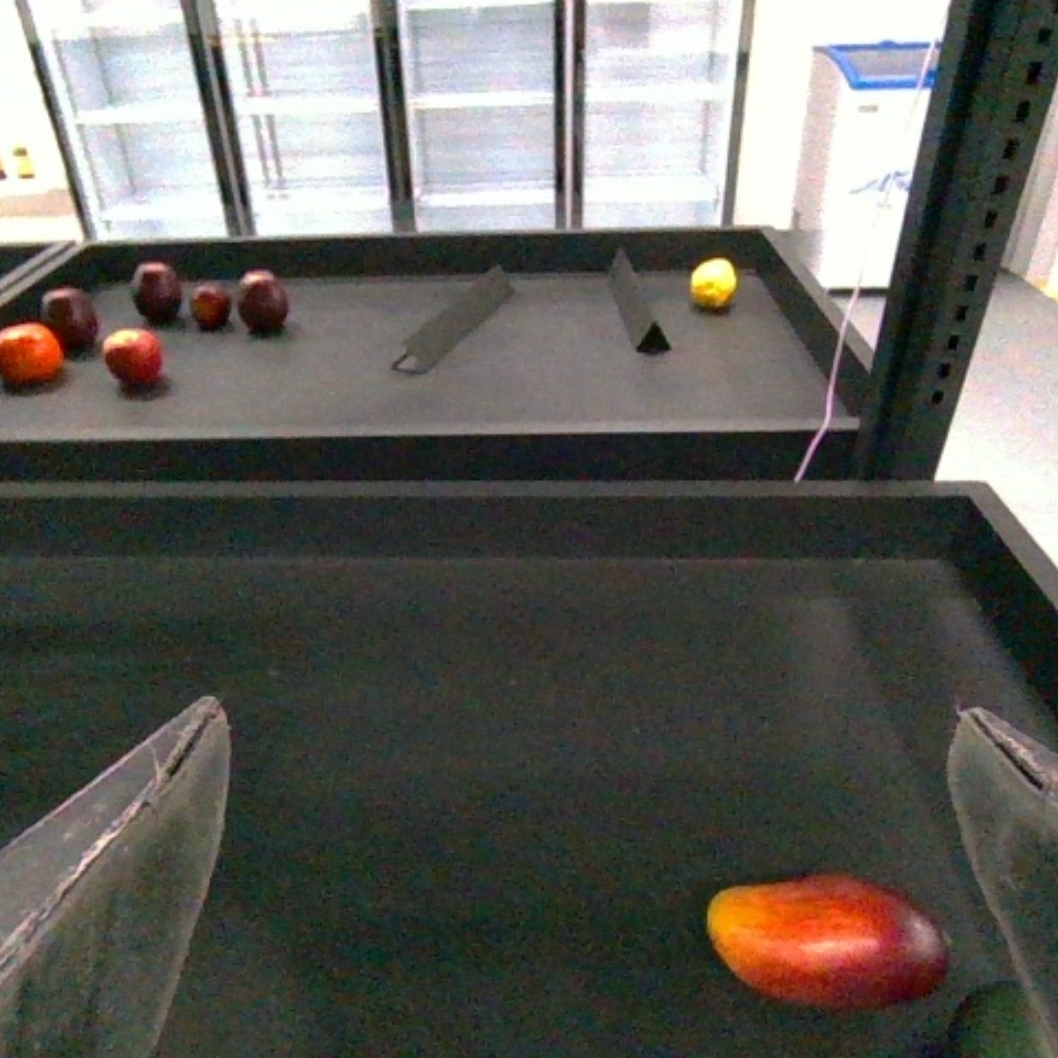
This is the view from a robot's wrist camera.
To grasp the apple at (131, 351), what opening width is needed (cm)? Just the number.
7.3
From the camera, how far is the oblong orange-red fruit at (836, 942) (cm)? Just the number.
45.5
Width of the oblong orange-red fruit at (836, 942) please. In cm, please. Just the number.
6.7
